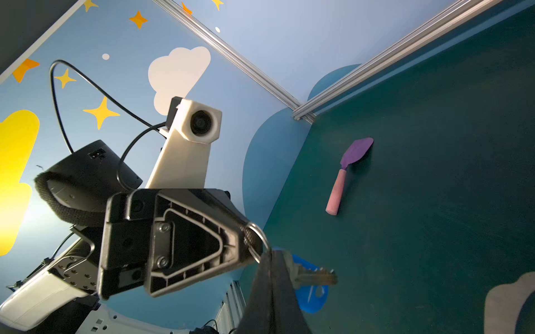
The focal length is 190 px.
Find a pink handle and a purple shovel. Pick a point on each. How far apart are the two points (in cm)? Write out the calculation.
Pink handle: pixel (333, 203), depth: about 42.4 cm
Purple shovel: pixel (359, 147), depth: about 46.0 cm
Gap in the image plane: about 14.1 cm
Depth gap = 46.0 - 42.4 = 3.6 cm
Distance = sqrt(gap in the image plane^2 + depth gap^2) = sqrt(14.1^2 + 3.6^2) = 14.6 cm
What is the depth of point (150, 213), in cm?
13.0
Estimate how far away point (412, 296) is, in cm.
23.9
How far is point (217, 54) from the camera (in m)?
0.785
